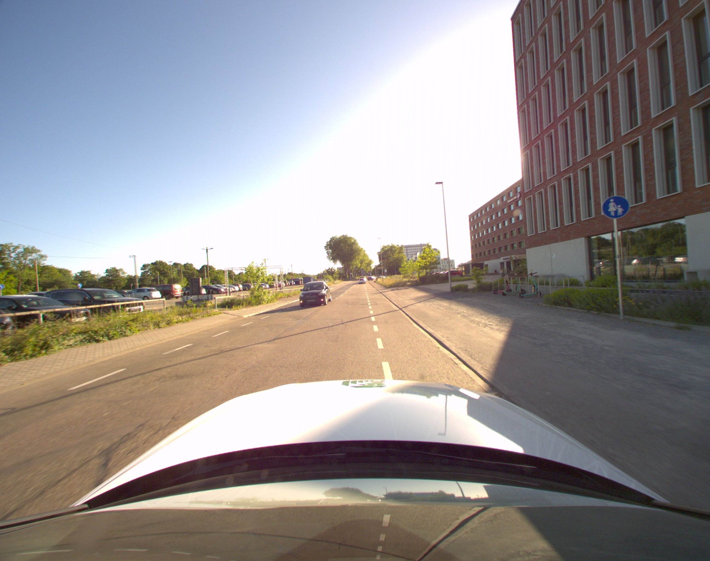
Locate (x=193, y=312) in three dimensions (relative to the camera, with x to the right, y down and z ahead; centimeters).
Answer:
(-808, 162, 1290)

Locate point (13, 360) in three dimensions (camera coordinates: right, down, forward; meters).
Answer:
(-8.02, 1.86, 6.15)

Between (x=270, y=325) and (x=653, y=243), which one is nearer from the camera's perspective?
(x=270, y=325)

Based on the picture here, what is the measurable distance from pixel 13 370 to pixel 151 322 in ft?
16.5

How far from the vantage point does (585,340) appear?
5293 mm

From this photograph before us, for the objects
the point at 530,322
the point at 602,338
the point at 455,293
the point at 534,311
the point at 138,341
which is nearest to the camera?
the point at 602,338

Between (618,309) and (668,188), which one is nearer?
(618,309)

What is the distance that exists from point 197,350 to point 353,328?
3.96 metres

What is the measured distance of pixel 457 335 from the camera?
6.64 meters

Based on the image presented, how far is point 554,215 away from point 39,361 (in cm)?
2428

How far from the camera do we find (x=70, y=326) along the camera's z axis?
787 cm

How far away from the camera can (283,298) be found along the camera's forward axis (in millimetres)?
24728

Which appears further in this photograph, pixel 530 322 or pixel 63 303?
pixel 63 303

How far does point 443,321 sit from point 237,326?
722cm

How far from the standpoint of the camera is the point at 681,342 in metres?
4.68

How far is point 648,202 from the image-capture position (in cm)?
1165

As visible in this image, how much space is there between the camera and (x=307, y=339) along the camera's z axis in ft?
21.6

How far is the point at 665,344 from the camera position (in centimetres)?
462

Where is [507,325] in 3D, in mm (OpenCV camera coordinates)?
(3925, 1234, 7068)

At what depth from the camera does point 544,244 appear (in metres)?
19.0

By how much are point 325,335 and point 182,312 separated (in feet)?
31.5

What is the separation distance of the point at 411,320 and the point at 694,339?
6406mm

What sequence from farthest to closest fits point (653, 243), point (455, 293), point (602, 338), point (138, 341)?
1. point (653, 243)
2. point (455, 293)
3. point (138, 341)
4. point (602, 338)
